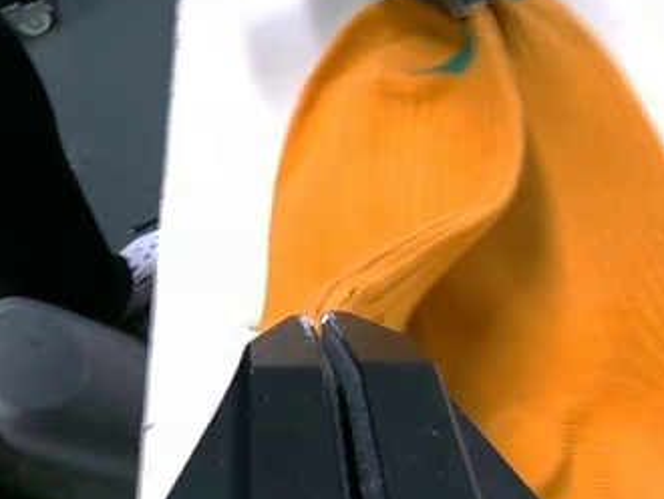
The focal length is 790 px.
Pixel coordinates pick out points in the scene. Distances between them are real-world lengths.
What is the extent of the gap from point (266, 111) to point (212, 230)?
0.05 m

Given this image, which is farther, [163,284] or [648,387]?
[163,284]

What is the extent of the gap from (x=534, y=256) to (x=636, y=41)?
9.3 centimetres

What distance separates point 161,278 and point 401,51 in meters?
0.10

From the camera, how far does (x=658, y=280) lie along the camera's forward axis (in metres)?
0.18

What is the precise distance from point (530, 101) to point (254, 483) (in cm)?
17.1

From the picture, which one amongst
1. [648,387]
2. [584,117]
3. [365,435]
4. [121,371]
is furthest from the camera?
[121,371]

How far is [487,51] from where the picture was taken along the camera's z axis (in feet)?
0.71

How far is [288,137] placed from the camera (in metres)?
0.23

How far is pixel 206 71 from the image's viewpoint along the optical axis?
28.5 cm

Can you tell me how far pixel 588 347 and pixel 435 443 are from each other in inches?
4.69

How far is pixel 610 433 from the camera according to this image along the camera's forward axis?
0.544 ft

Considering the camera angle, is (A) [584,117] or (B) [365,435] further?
(A) [584,117]

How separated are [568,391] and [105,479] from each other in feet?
0.91

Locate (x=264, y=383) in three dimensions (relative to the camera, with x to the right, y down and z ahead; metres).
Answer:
(-0.006, 0.012, 0.072)

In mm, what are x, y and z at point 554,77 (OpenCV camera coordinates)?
(59, -46, 216)

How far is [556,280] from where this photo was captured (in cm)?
18.8

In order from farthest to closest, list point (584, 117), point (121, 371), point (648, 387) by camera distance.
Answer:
point (121, 371), point (584, 117), point (648, 387)

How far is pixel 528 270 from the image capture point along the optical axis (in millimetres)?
189

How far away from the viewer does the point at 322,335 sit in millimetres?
88

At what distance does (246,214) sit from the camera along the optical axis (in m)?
0.24

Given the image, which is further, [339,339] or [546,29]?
[546,29]

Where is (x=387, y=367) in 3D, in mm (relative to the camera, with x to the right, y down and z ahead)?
(5, 11, 76)
